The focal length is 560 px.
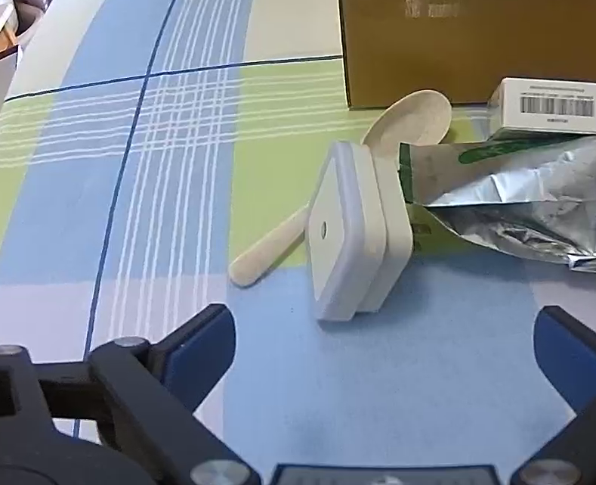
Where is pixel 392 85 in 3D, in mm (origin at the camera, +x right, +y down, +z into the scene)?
(55, -93, 323)

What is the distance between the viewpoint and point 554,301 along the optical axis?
0.247 metres

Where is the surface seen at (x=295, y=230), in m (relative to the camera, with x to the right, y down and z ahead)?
(-0.001, -0.006, 0.290)

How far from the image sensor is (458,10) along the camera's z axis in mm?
273

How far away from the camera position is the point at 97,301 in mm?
282

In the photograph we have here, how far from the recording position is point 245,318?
0.872 ft

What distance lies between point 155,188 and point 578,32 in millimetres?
262

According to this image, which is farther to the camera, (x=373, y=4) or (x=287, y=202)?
(x=287, y=202)

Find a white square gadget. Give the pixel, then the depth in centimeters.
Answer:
(353,235), 21.2 centimeters

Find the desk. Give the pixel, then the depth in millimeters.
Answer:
(171, 163), 334 millimeters

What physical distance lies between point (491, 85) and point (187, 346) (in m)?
0.269

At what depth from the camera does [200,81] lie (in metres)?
0.378

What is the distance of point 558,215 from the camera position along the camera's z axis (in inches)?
9.33

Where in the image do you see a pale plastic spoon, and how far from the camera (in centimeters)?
(390, 141), 31.1 centimeters

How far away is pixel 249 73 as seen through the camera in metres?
0.377

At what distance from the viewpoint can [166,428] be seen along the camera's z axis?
76 millimetres

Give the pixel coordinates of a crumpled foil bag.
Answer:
[587, 209]

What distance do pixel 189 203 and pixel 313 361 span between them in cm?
12.0

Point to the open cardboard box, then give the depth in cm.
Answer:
[549,12], 26.7 cm

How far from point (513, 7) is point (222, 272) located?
208mm

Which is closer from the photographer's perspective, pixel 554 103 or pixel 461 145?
pixel 554 103

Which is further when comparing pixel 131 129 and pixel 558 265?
pixel 131 129
